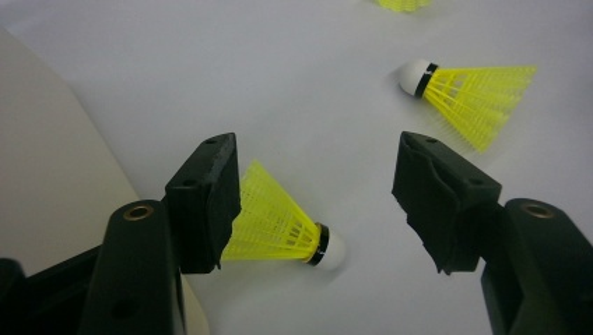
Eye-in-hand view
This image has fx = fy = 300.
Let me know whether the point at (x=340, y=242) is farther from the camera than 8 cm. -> yes
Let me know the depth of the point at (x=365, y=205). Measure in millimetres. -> 219 mm
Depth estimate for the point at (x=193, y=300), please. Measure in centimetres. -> 19.2 cm
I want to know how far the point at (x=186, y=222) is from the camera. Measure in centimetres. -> 7.5 cm
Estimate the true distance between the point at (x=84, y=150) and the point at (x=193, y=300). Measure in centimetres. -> 13.1 cm
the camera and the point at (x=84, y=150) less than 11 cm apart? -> no
